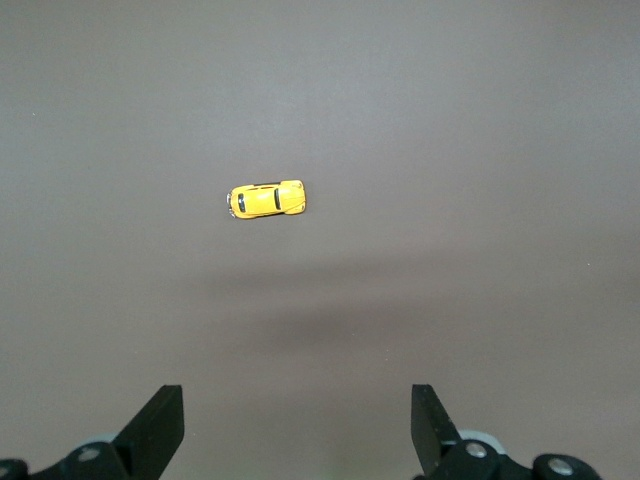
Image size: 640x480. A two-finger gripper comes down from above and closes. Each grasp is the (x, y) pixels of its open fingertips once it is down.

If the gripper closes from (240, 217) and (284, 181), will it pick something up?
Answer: No

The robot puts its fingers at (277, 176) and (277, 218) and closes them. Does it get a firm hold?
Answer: Yes

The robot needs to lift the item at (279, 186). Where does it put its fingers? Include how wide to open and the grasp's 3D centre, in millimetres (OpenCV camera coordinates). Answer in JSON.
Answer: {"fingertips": [[265, 175], [270, 221]], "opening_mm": 65, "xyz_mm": [-79, -65, 554]}

